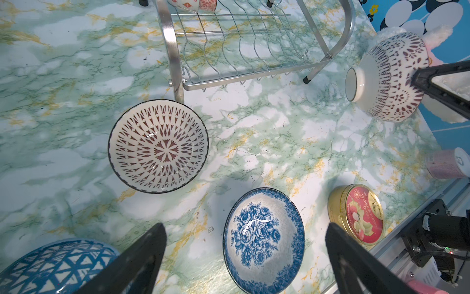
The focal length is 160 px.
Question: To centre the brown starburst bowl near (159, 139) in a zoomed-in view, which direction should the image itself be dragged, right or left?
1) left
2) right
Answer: 2

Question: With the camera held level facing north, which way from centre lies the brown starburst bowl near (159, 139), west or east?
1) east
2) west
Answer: 2

